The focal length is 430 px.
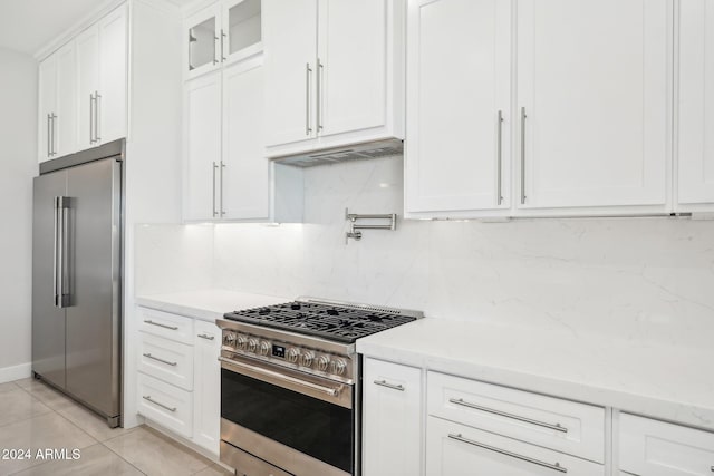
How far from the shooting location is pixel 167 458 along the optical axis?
103 inches

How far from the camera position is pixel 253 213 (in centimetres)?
265

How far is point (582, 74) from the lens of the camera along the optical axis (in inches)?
60.9

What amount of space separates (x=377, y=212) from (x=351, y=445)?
1240 mm

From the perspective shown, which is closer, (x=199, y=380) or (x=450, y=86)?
(x=450, y=86)

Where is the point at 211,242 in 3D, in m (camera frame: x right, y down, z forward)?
(-1.17, 0.04, 3.46)

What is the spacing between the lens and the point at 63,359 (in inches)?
136

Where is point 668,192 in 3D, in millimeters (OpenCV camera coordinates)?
(1016, -149, 1404)

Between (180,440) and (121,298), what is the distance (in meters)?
1.03

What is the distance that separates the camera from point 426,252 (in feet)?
7.60

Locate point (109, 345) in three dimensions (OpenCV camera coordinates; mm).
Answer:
(-1704, 738, 2973)

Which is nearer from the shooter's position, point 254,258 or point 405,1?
point 405,1

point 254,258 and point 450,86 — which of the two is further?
point 254,258

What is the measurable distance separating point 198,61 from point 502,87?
7.53 feet

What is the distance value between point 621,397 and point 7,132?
4896mm

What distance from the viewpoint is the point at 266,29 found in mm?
2469

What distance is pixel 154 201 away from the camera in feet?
10.1

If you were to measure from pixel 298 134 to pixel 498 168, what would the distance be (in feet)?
3.60

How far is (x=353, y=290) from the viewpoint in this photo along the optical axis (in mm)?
2617

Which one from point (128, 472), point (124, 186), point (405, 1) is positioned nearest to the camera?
point (405, 1)

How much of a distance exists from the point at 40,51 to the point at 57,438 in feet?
10.8

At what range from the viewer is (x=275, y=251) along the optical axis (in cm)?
304

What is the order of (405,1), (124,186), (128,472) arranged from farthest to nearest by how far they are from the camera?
(124,186) → (128,472) → (405,1)
